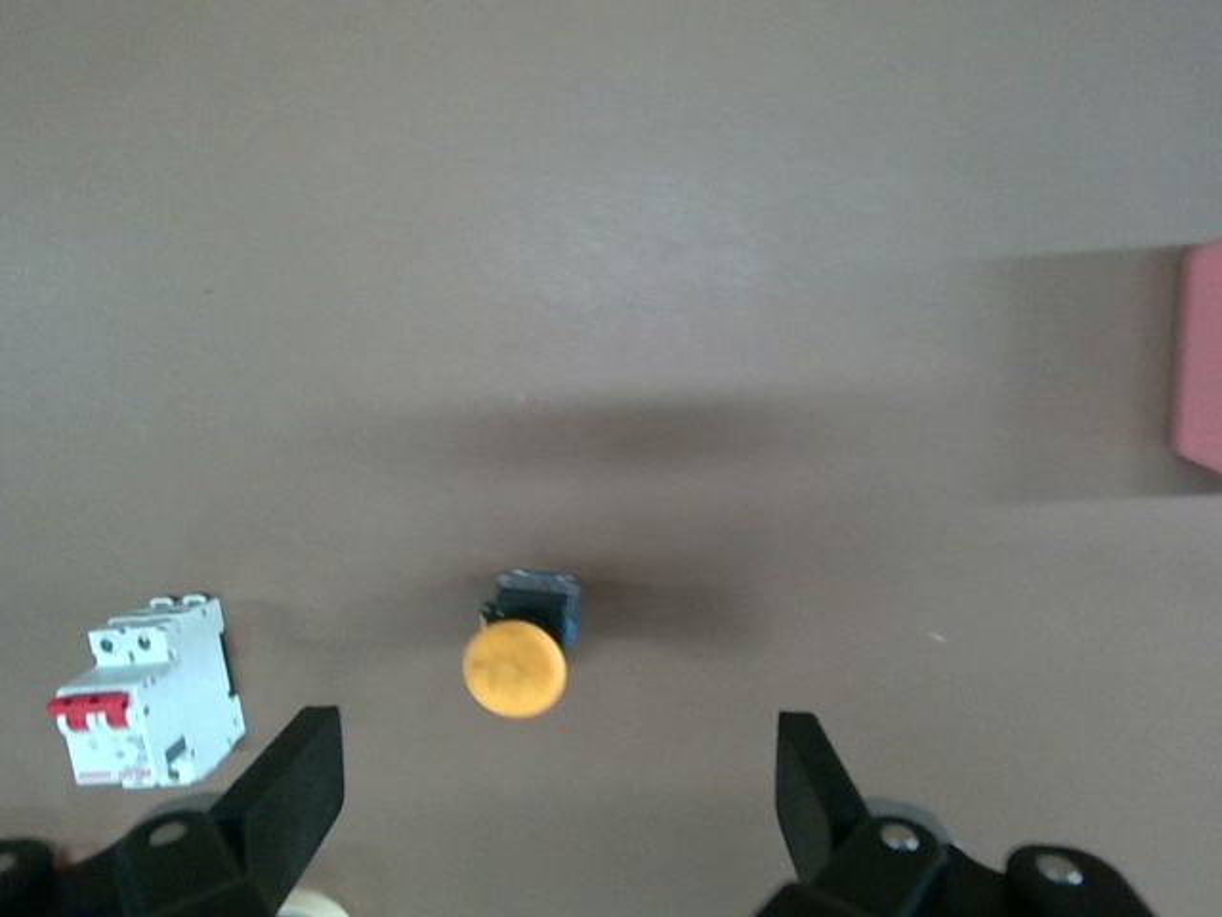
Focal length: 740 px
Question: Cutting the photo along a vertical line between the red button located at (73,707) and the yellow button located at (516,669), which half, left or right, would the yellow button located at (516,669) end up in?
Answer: right

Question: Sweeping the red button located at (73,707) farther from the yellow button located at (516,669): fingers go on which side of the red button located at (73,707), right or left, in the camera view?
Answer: right

